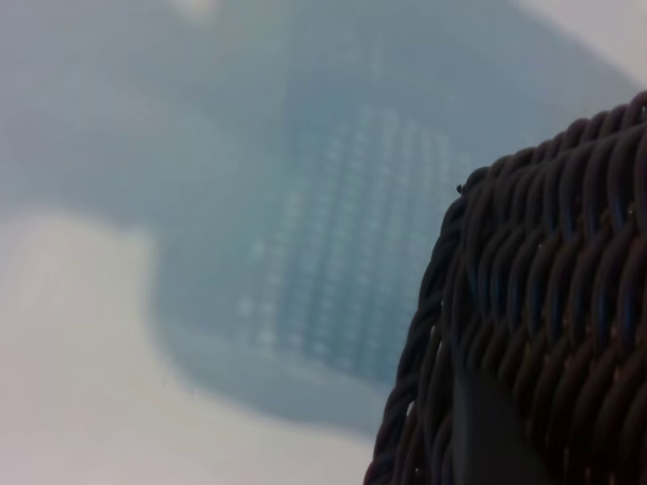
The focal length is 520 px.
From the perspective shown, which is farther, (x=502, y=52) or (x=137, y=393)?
(x=502, y=52)

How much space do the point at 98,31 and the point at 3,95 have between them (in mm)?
36

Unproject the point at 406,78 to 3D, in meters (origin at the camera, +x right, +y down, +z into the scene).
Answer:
(0.032, -0.063, 0.219)

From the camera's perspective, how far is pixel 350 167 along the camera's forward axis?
207 mm

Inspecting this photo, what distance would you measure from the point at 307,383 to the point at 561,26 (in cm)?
20.6

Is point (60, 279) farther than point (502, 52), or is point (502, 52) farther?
point (502, 52)

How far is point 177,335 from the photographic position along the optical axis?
0.180 meters

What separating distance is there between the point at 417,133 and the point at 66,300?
0.146m

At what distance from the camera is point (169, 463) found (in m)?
0.177

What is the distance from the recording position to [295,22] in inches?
7.89

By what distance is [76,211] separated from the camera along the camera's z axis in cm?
16.9

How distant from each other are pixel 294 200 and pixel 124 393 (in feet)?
0.288

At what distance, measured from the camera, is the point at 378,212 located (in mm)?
211

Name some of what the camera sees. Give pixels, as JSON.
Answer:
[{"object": "weave", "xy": [551, 304]}]

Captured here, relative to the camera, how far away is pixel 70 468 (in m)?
0.165

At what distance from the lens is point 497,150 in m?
0.237

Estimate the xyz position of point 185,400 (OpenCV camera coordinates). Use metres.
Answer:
(-0.049, 0.059, 0.180)
